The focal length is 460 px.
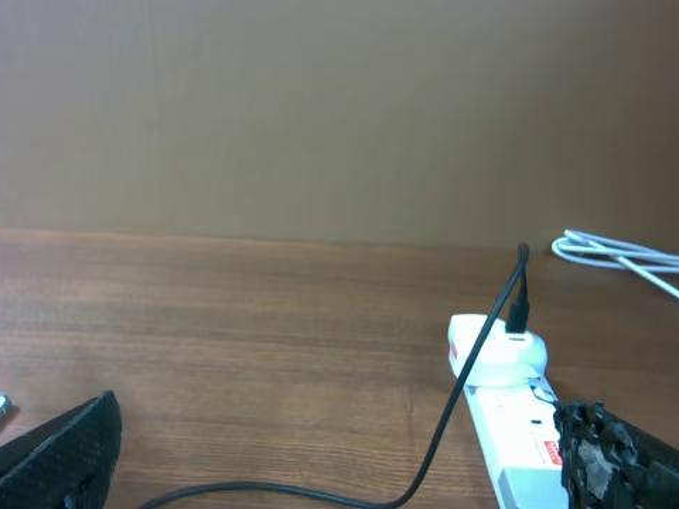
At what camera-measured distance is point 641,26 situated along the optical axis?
21.15 inches

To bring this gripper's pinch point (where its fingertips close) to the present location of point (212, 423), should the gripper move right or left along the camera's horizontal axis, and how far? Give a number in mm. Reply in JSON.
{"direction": "left", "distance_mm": 93}

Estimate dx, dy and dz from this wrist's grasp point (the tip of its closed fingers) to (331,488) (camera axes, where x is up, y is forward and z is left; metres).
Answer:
(-0.115, 0.197, 0.005)

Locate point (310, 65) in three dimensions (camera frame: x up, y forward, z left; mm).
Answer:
(229, 555, 35)

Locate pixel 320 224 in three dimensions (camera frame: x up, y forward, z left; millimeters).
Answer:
(42, 641, 27)

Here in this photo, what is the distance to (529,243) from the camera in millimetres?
657

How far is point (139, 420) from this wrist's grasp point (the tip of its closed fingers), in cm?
29.6

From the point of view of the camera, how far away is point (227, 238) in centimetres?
64.0

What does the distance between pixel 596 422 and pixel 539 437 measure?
25.7 cm

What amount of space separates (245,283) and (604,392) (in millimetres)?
373

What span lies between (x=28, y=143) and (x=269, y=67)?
1.085 ft

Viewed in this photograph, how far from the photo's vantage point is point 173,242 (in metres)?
0.622

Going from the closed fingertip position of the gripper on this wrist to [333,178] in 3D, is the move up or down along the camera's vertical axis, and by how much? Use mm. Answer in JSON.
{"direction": "up", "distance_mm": 136}

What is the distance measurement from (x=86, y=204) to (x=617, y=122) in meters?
0.713

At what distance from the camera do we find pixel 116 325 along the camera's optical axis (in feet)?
1.449

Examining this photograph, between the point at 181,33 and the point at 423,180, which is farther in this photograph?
the point at 423,180

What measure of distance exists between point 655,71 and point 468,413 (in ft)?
1.631

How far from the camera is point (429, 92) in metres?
0.569

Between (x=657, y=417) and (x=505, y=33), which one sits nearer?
(x=657, y=417)

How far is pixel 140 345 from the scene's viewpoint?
1.365 feet

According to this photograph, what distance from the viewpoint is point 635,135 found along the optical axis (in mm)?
591

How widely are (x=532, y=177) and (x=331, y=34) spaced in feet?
1.051

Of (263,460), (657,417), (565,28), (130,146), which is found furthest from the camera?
(130,146)

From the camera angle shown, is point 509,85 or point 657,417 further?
point 509,85

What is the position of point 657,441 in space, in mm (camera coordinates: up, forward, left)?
(-30, 72, -51)

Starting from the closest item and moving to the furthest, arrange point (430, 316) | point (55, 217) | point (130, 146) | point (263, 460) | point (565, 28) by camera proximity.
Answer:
point (263, 460) → point (430, 316) → point (565, 28) → point (130, 146) → point (55, 217)

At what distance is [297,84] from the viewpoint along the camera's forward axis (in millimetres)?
563
